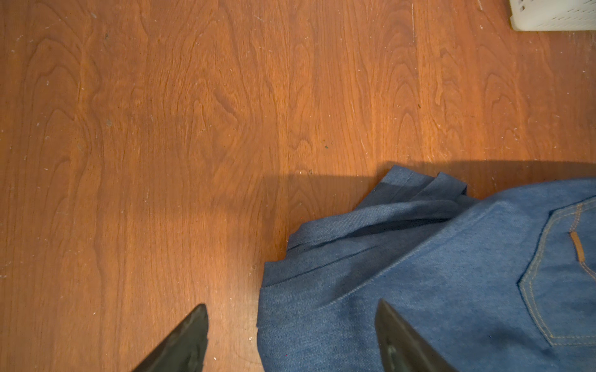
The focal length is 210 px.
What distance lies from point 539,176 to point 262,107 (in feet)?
1.22

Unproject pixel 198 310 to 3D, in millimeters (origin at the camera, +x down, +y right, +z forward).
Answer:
(47, -40, 87)

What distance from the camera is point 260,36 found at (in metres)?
0.25

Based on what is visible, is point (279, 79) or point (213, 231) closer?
point (213, 231)

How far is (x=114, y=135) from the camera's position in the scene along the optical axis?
0.22 metres

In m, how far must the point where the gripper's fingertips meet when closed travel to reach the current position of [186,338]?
0.04

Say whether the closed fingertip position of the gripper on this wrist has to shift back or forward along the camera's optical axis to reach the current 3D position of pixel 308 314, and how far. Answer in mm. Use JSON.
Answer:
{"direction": "forward", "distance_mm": 85}

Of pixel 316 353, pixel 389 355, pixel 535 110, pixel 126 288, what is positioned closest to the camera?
pixel 389 355

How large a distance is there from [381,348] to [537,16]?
43.0 cm

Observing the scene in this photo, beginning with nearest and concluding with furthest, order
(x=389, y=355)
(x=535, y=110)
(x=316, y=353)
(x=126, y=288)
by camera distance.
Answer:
(x=389, y=355) → (x=316, y=353) → (x=126, y=288) → (x=535, y=110)

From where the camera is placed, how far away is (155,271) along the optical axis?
21.1cm

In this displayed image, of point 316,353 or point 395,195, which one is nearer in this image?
point 316,353

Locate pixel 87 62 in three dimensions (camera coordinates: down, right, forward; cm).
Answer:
(-12.9, -22.0, 22.4)

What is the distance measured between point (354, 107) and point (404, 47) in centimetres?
10.8

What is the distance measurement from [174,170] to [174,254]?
8.1 cm

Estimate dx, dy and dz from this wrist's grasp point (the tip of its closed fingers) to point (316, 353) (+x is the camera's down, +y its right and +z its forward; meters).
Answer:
(0.078, 0.020, 0.082)

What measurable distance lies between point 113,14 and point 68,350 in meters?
0.33

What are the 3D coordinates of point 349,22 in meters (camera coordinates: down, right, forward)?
(-0.201, 0.072, 0.266)

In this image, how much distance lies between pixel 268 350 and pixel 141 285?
13.9 centimetres

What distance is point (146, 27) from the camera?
0.23 m

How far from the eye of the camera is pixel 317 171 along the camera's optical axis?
24.1cm

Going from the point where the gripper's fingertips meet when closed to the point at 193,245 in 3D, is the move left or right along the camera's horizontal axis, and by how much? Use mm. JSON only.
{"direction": "left", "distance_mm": 103}

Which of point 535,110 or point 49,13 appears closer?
point 49,13

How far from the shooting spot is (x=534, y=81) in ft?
0.95

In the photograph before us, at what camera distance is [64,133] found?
214 mm

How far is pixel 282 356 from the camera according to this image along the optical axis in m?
0.17

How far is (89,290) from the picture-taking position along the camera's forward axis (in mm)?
202
